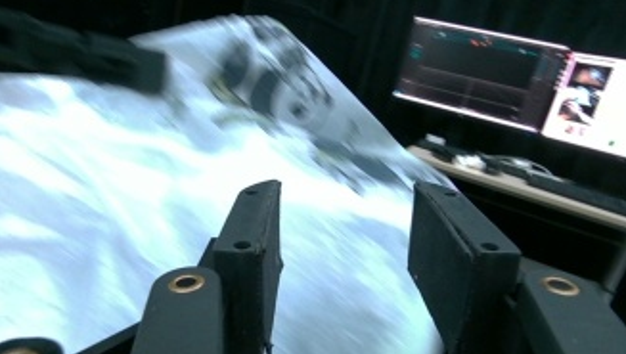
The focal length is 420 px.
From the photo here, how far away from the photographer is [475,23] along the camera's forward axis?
189.7cm

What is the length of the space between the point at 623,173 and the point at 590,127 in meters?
0.302

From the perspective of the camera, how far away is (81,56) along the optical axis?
0.199 m

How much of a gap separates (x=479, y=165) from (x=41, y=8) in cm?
149.2

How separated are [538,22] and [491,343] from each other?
2.073 metres

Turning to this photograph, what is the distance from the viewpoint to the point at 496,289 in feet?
0.240

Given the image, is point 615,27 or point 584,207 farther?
point 615,27

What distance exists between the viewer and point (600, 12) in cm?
169.9

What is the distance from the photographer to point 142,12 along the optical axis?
55.90 inches

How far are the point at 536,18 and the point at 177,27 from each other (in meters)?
1.485

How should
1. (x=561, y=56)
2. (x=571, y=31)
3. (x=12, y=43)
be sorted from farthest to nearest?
(x=571, y=31)
(x=561, y=56)
(x=12, y=43)

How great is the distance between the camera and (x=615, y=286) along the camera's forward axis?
1.586 meters

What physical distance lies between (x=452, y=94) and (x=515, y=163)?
0.379 m

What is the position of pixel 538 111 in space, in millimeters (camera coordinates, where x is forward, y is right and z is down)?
(1641, 888, -255)

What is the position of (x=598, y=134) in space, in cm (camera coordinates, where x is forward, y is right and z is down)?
(154.5, 105.8, -15.6)

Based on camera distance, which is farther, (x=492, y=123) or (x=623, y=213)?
(x=492, y=123)

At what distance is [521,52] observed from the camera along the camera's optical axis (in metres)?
1.636

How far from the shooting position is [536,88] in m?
1.632

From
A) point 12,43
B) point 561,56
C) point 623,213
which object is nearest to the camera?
point 12,43

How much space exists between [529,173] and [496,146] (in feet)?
1.115

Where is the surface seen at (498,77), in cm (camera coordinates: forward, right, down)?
(167.9, 74.5, -39.9)

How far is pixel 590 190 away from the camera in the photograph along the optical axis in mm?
1467
